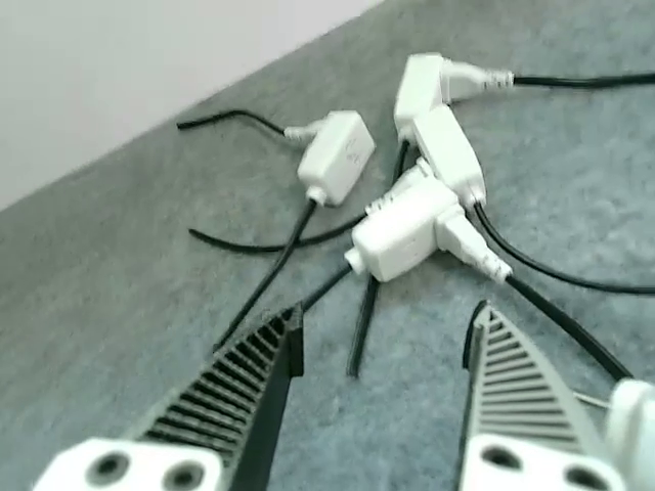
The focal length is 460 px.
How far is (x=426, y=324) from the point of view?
203mm

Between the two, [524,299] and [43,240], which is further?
[43,240]

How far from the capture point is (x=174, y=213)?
12.40 inches

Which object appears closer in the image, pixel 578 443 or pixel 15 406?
pixel 578 443

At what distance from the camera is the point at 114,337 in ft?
0.886

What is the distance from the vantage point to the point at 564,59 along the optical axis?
263mm

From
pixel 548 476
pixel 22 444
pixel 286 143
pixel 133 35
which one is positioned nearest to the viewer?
pixel 548 476

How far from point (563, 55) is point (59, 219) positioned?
370 millimetres

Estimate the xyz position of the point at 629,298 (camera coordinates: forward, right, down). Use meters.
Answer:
(0.179, 0.117, 0.020)

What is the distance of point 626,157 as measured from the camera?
0.214 meters

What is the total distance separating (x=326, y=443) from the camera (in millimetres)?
191

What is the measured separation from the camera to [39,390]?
0.880 ft

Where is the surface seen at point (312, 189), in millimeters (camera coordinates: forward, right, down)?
(250, -8, -30)

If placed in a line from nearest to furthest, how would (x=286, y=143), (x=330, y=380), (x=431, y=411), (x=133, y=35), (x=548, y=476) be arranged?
(x=548, y=476) → (x=431, y=411) → (x=330, y=380) → (x=286, y=143) → (x=133, y=35)

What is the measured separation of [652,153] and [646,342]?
3.65 inches

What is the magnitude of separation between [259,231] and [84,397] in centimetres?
13.1

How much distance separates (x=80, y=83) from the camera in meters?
0.357

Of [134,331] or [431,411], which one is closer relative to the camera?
[431,411]

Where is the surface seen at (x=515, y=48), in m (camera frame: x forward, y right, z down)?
(0.284, 0.114, -0.120)

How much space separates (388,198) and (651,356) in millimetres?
125

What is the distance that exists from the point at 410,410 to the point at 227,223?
162mm

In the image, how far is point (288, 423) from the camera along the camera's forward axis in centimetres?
20.2
